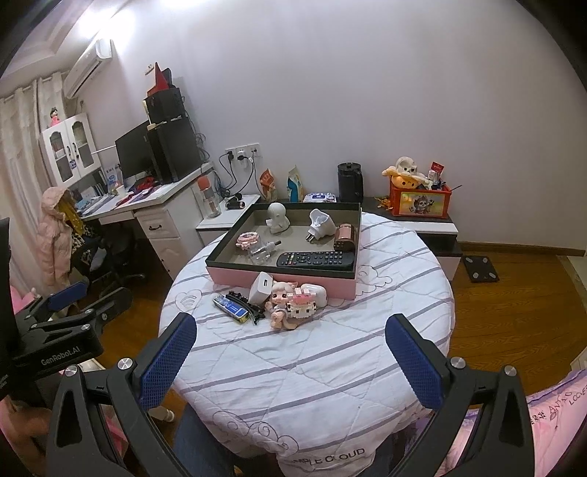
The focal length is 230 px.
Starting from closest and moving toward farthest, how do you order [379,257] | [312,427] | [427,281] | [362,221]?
[312,427]
[427,281]
[379,257]
[362,221]

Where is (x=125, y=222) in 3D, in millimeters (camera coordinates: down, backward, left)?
(-268, -1706, 1533)

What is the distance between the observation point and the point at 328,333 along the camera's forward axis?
0.318m

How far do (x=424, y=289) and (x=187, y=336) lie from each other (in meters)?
0.374

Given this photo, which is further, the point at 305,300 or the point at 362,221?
the point at 362,221

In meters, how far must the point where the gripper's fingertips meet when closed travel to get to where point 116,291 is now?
0.139

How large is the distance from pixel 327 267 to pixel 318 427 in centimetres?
27.5

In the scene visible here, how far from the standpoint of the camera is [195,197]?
128.8 cm

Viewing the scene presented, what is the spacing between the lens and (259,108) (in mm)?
1142

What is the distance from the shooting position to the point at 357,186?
3.776 feet

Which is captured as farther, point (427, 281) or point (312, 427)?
point (427, 281)

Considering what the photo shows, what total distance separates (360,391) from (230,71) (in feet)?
5.053

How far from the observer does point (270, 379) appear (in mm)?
272

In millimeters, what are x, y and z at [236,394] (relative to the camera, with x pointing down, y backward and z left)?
(194, -258, 72)

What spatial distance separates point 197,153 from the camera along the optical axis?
51.61 inches

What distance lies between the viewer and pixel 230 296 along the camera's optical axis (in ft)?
1.332

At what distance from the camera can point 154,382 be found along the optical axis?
6.6 cm

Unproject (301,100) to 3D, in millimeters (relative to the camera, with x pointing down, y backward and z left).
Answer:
(-844, -1060, -69)

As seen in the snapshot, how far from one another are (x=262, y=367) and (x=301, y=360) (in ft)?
0.185

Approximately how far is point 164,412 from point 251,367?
924mm

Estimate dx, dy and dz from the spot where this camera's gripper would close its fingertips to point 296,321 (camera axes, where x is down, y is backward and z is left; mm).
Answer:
(75, -218, -10)

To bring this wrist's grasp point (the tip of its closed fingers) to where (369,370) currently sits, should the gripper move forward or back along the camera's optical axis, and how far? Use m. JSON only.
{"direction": "forward", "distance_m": 0.127}

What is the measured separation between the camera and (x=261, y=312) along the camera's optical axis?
373mm

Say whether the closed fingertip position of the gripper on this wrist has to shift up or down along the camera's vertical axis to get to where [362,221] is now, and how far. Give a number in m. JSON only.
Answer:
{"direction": "up", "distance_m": 0.112}

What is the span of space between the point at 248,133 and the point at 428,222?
1163mm

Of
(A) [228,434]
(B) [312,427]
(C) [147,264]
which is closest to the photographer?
(B) [312,427]
